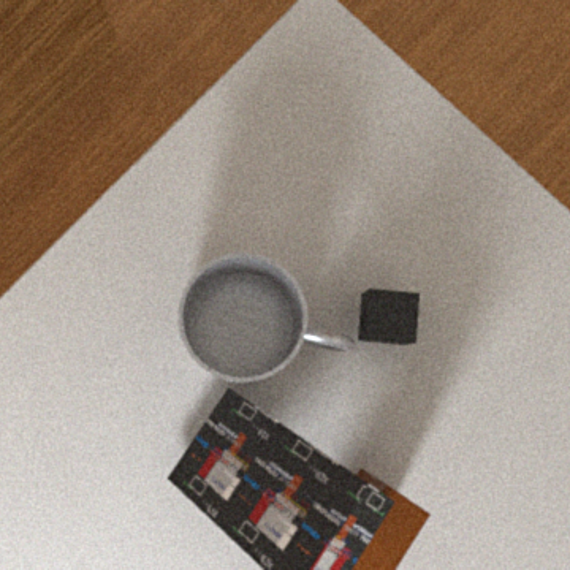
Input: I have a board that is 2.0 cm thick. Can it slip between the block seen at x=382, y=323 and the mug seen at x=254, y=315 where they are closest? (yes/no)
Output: No.
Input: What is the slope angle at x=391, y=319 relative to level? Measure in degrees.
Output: 0
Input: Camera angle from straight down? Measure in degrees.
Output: 8
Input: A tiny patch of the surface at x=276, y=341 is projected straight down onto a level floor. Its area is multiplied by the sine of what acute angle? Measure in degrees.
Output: 90
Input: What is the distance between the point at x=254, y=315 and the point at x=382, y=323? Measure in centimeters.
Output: 9.3
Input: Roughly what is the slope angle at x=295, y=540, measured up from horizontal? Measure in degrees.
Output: 48
